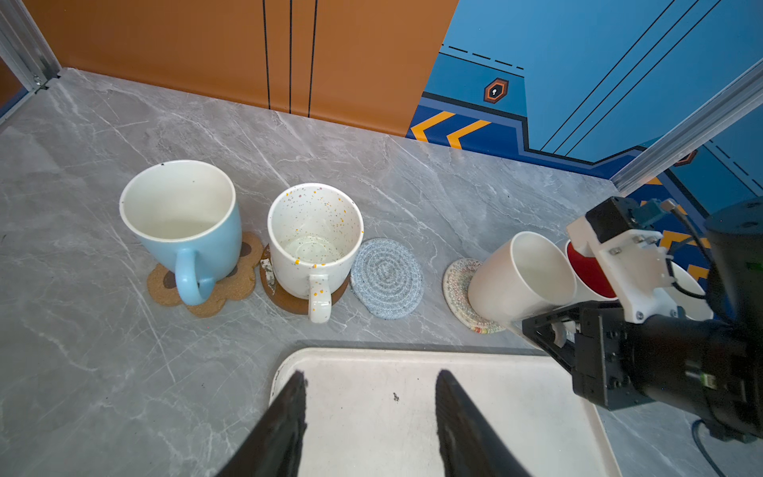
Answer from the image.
### how far forward along the gripper's axis is the light blue cup relative to the finger tips
Roughly is fine.
191 mm.

### Which way to the light blue cup from the tool tip, left or right?
Left, I think.

